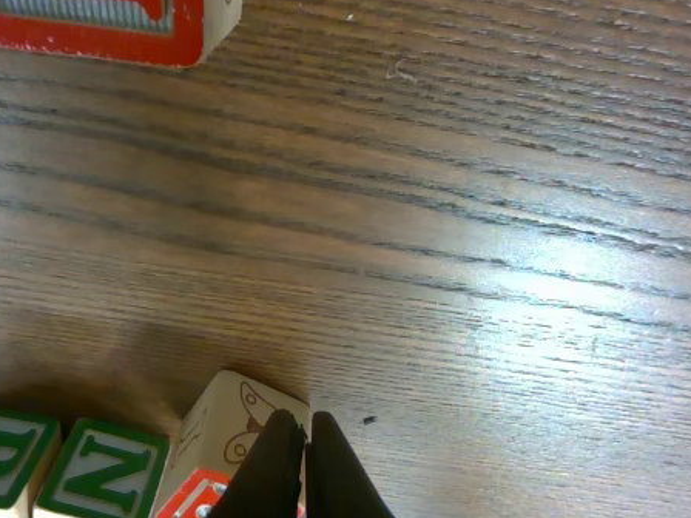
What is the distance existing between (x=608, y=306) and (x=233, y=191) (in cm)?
9.2

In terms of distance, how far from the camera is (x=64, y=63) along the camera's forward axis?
0.090m

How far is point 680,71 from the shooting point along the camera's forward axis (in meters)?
0.094

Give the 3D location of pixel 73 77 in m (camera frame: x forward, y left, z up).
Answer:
(0.091, 0.052, 0.035)

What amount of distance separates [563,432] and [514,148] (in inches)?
3.65

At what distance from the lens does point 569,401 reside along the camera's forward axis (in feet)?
0.472

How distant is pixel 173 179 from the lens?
0.104 meters

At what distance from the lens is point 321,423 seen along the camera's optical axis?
0.280 ft

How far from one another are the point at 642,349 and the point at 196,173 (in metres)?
0.117

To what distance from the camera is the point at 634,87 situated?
0.314 ft

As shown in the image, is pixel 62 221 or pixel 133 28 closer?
pixel 133 28

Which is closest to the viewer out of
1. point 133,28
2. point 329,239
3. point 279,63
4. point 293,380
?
point 133,28

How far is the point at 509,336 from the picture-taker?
0.427ft

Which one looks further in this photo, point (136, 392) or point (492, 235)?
point (136, 392)

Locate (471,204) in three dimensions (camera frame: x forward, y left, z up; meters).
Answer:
(0.109, -0.026, 0.012)

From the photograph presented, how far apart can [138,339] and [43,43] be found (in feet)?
0.287

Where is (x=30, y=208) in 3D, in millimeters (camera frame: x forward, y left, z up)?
(107, 72, 11)

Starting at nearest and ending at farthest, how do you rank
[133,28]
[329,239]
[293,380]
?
[133,28] → [329,239] → [293,380]

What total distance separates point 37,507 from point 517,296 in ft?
0.437

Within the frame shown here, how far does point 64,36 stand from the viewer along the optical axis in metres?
0.059

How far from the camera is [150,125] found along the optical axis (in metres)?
0.097

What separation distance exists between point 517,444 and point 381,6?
0.128 meters

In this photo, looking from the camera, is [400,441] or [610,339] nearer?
[610,339]
